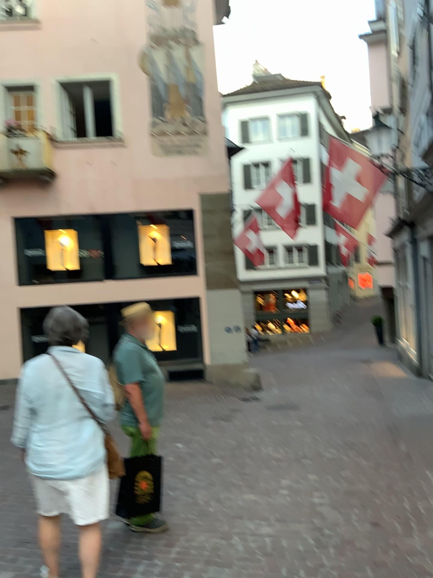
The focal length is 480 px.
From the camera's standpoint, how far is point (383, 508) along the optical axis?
4.11m

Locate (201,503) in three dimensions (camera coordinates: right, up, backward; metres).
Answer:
(-0.13, -1.96, -4.28)

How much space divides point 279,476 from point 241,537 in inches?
56.0

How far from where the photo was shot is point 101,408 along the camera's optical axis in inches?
106

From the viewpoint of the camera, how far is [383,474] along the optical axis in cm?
489

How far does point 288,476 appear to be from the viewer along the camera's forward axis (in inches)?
194

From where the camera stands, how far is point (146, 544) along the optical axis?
137 inches

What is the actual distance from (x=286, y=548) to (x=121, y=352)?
1.85 meters

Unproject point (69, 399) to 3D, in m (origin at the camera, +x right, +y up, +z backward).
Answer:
(-0.78, -0.63, -2.59)

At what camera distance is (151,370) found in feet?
12.3

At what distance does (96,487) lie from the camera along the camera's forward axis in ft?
8.71

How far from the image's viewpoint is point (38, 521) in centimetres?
281

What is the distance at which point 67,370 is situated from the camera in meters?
2.62

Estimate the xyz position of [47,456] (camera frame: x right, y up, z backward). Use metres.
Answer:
(-0.90, -0.93, -2.58)
